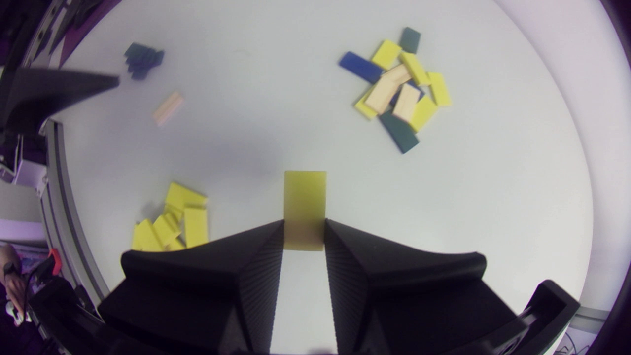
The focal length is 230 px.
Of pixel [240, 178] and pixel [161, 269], pixel [240, 178] is lower.
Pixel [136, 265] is 14.4 cm above the work surface.
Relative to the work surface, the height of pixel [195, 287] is 14.4 cm.
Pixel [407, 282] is 14.4 cm above the work surface.
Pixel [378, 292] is 14.2 cm above the work surface.
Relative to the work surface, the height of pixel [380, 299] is 14.1 cm.
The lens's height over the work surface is 19.4 cm.
